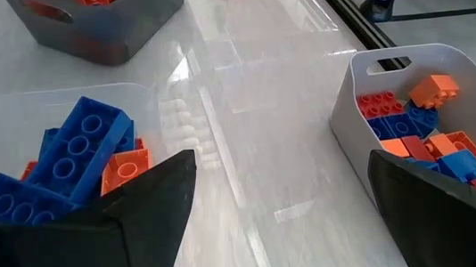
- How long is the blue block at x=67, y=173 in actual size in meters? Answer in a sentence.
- The actual length of the blue block at x=67, y=173 is close to 0.062 m.
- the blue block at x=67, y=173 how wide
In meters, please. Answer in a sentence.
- In reality, the blue block at x=67, y=173 is 0.038 m wide.
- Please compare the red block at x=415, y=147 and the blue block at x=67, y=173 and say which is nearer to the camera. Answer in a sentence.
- Comparing the red block at x=415, y=147 and the blue block at x=67, y=173, the smaller distance from the camera belongs to the blue block.
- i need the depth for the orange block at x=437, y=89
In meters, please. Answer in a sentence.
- The camera depth at the orange block at x=437, y=89 is 0.293 m.
